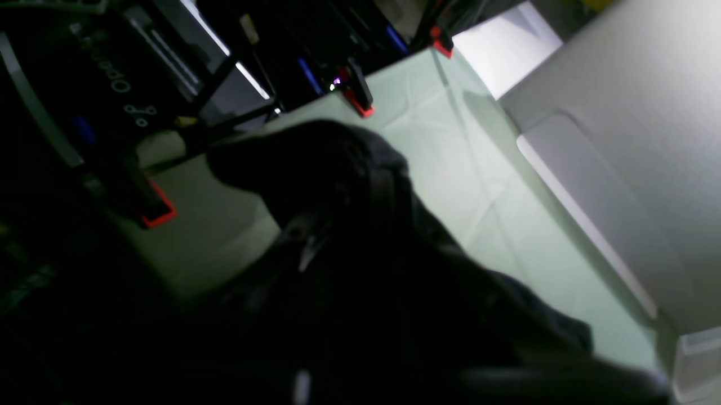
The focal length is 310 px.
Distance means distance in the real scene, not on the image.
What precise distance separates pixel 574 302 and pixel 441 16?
77.2 cm

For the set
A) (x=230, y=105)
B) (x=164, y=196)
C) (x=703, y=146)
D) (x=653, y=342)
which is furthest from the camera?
(x=230, y=105)

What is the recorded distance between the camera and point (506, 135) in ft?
2.397

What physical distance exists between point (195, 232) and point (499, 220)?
0.504 metres

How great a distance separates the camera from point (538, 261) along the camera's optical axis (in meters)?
0.588

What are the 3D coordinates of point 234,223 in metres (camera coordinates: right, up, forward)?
(-0.149, -0.020, 0.344)

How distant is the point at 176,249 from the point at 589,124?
791mm

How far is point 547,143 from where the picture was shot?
0.731 meters

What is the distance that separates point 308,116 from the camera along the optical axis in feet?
1.497

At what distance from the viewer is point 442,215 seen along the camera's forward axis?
0.512 metres

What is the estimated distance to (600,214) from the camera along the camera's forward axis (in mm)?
734

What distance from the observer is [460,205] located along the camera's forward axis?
0.545m

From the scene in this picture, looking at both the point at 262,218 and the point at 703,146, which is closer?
the point at 262,218

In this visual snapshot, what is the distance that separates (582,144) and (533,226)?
0.238 metres

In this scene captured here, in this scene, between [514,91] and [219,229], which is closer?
[219,229]

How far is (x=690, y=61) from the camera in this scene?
514 mm

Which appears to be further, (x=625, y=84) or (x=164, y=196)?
(x=625, y=84)

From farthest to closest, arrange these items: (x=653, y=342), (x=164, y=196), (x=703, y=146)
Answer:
1. (x=653, y=342)
2. (x=703, y=146)
3. (x=164, y=196)

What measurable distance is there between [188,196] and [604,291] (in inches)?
31.82

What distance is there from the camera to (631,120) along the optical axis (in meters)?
0.609

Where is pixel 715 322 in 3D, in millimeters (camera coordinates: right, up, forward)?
(819, -275, 697)

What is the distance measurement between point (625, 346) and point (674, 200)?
1.054 feet

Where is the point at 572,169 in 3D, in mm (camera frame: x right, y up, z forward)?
(490, 86, 725)
